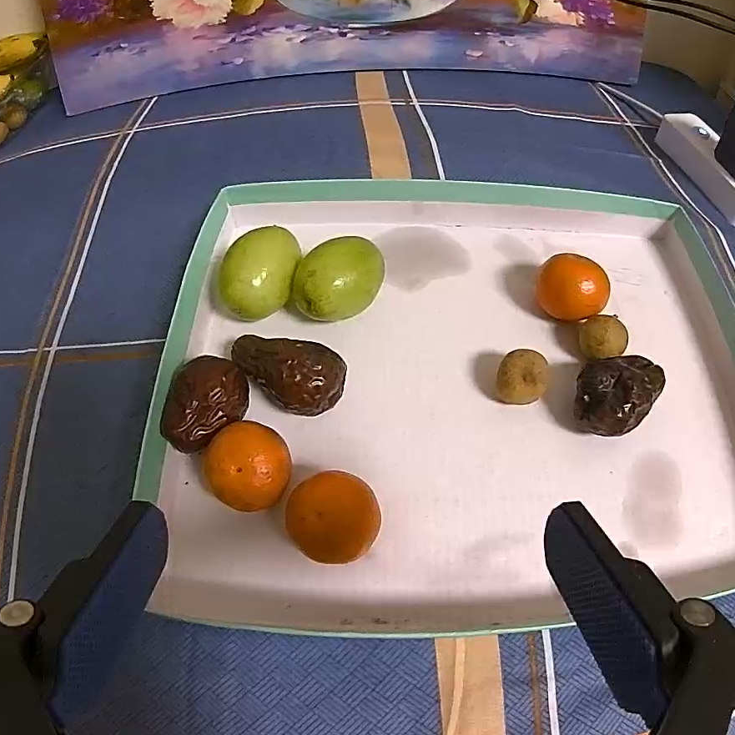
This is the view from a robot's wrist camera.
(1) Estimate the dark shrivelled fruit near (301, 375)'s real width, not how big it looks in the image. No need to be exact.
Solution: 3 centimeters
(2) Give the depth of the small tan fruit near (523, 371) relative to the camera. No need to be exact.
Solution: 21 centimeters
